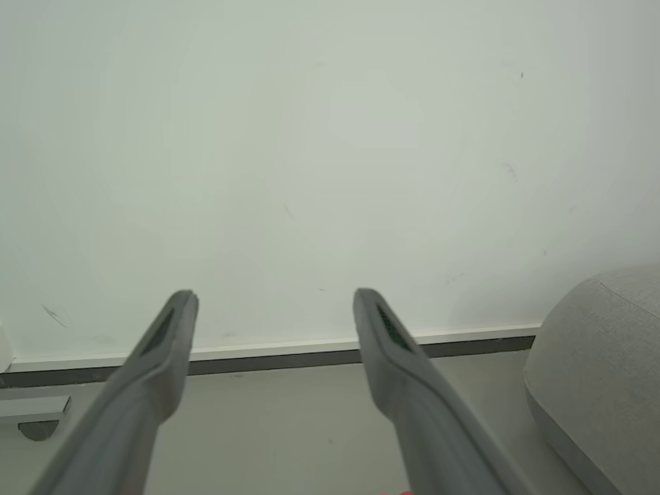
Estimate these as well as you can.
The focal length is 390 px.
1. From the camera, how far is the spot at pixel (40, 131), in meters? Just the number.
0.564
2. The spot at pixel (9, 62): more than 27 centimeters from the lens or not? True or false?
True.
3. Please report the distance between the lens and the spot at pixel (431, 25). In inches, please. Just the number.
26.1
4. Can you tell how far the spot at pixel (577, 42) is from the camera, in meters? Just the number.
0.732
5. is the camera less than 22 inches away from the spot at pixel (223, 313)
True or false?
False.
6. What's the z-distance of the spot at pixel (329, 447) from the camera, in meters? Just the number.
0.678
